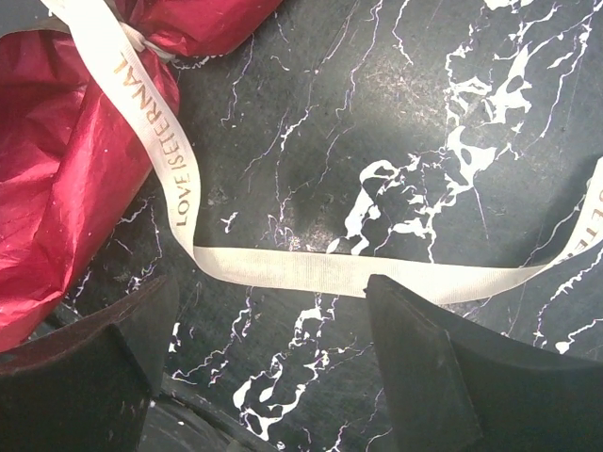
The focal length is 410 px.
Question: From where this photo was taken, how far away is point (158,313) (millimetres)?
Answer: 125

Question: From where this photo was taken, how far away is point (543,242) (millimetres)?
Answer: 236

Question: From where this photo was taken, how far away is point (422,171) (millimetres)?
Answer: 239

